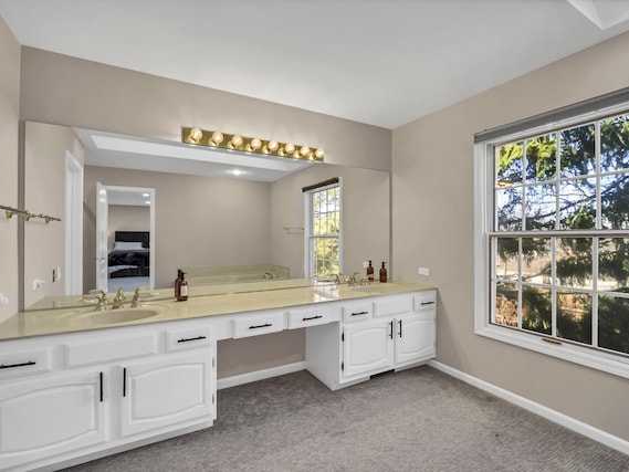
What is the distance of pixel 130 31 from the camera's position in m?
1.74

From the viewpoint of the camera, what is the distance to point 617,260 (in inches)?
76.8

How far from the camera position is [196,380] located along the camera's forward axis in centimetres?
183

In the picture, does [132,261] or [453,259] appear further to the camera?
[453,259]

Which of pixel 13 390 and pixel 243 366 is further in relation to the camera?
pixel 243 366

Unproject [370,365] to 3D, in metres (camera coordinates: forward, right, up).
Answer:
(2.56, 0.46, -1.06)

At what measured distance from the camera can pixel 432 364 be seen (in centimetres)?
298

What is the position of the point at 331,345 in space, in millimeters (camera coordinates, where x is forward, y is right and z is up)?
(2522, 129, -889)

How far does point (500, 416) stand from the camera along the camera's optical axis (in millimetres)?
2197

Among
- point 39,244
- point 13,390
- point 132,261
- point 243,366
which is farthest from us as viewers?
point 243,366

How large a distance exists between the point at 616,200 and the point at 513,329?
1.10 meters

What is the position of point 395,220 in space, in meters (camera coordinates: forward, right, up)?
(3.34, 0.85, 0.17)

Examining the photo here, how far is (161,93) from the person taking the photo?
7.24 feet

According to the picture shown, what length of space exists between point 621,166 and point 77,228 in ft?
11.2

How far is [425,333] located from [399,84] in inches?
84.5

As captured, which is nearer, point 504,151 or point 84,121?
point 84,121

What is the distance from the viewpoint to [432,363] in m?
2.98

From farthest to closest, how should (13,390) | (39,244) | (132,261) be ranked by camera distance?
(132,261) → (39,244) → (13,390)

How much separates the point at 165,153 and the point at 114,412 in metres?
1.71

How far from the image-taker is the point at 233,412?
2159mm

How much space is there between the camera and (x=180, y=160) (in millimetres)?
2354

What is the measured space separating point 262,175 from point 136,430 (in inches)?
78.2

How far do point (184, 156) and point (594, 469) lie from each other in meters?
3.19
